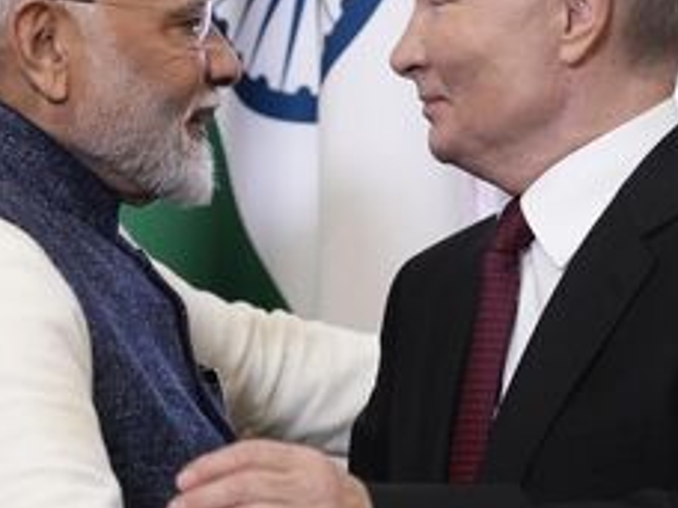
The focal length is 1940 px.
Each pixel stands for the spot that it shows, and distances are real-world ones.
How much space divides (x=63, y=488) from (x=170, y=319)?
1.38 feet

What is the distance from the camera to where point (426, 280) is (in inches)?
74.7

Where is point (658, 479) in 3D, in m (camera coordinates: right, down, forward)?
(0.25, 0.17, 1.51)

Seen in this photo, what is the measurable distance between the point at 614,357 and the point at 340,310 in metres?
0.92

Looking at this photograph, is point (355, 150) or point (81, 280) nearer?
point (81, 280)

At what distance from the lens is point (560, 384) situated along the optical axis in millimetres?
1530

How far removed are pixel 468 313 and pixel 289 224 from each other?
76cm

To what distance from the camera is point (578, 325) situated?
1551 mm

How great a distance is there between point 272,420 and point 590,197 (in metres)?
0.63

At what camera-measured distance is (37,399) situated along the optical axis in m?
1.33

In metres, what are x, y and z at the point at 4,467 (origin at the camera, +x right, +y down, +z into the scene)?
(-0.23, 0.15, 1.30)

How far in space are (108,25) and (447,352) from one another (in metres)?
0.42

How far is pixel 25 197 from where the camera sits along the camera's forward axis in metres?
1.59

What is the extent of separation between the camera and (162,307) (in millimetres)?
1704

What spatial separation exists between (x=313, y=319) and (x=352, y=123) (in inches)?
10.0

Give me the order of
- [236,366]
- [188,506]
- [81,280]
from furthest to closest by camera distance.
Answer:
[236,366] → [81,280] → [188,506]

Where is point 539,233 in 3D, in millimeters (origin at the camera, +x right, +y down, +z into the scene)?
(171, -18, 1680)

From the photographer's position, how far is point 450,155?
1.79 m

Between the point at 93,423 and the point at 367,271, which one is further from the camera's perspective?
the point at 367,271

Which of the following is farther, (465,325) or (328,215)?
(328,215)

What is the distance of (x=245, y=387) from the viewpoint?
2.18m

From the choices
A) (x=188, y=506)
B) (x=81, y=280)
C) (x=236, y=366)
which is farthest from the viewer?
(x=236, y=366)

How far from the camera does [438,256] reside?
6.32 ft
